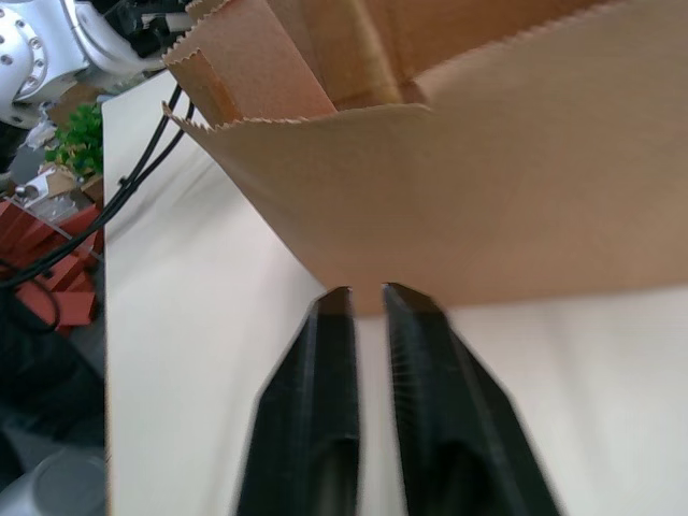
depth to the spot at pixel [330, 142] (centimeters) = 9.4
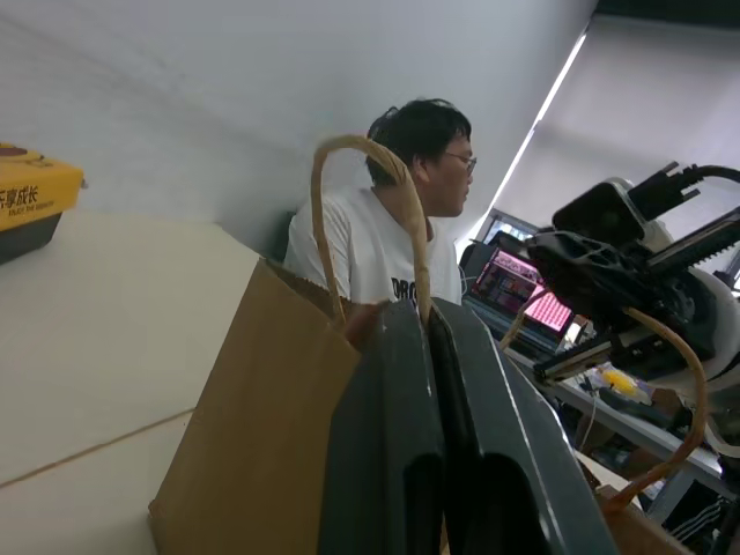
depth to the spot at pixel [73, 451] (centimeters) = 27.0
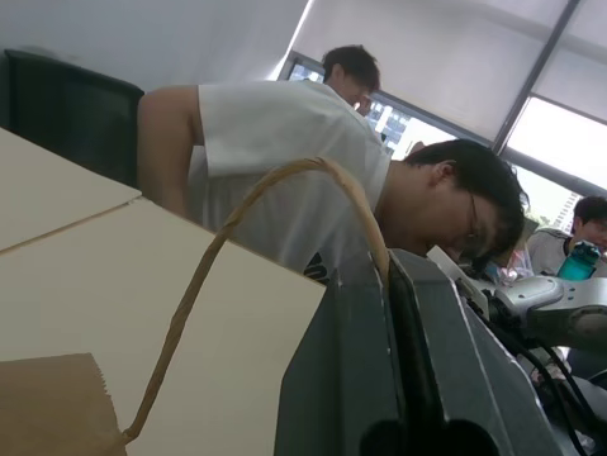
depth to the spot at pixel [483, 245] (centimeters) = 84.2
